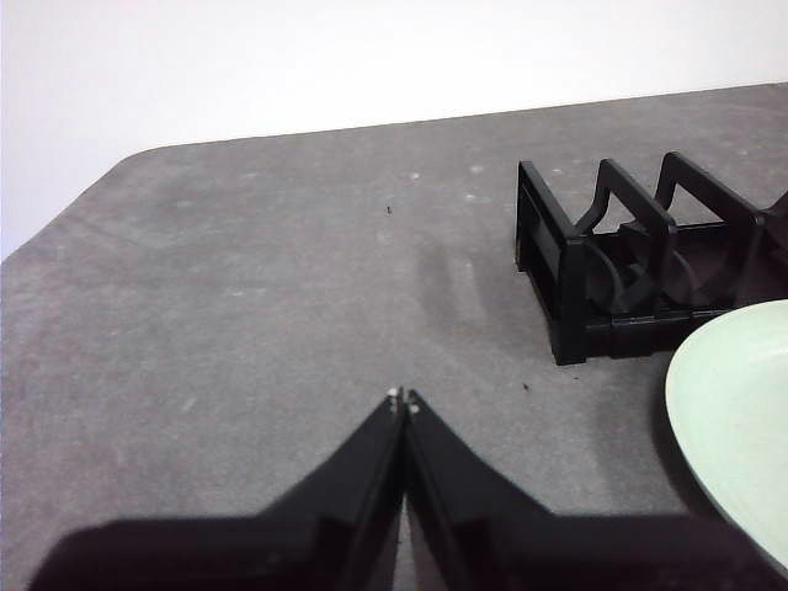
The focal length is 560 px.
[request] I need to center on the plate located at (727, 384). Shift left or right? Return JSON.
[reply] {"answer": "right"}
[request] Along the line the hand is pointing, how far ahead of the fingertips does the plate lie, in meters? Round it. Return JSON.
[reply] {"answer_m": 0.15}
